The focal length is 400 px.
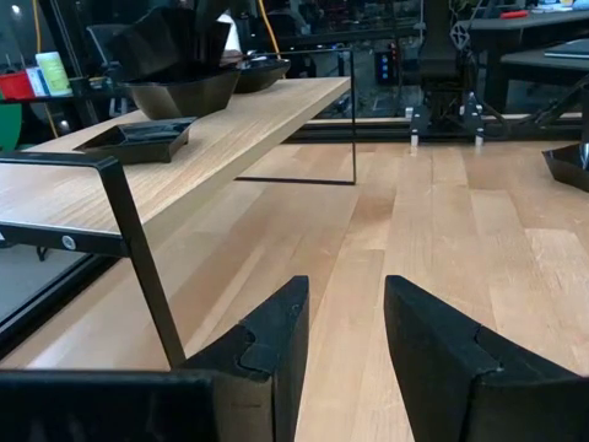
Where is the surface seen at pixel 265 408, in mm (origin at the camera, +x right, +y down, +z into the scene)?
(-4, 24, 51)

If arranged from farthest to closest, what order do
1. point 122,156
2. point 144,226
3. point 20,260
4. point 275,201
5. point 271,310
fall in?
point 20,260
point 275,201
point 122,156
point 144,226
point 271,310

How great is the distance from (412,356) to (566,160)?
1.862 feet

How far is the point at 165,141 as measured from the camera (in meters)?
0.26

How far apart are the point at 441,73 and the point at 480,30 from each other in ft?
2.10

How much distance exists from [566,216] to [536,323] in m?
0.20

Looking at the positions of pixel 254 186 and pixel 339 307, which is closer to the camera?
pixel 339 307

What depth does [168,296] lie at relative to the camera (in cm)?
37.9

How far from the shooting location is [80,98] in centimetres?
247.6

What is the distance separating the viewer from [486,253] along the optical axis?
0.38 m

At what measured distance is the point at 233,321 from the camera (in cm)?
33.4

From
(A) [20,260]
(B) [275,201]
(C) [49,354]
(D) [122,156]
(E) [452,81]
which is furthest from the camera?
(A) [20,260]

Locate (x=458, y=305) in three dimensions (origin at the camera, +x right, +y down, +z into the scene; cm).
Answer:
(13.3, 6.8, 31.5)

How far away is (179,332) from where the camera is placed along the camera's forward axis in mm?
330

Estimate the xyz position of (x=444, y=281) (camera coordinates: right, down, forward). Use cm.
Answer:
(13.3, 5.4, 34.4)

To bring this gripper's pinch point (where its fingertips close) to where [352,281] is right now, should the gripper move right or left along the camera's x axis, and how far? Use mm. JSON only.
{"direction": "right", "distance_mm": 39}

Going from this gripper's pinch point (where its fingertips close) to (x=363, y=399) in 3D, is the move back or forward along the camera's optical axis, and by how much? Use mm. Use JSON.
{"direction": "forward", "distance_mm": 141}

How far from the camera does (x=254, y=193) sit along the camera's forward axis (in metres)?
0.58

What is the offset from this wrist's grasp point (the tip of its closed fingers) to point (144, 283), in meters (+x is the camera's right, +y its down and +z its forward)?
(-0.084, 0.009, 0.078)

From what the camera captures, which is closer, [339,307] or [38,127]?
[339,307]

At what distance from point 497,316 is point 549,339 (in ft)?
0.12

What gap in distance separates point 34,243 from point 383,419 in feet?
0.70

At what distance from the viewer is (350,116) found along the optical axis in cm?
83.5

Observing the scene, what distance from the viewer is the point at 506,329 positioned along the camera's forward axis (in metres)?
0.28

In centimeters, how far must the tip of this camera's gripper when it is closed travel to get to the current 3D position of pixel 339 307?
23.2

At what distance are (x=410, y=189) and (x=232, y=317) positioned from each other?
309mm

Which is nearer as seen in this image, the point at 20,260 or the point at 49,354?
the point at 49,354
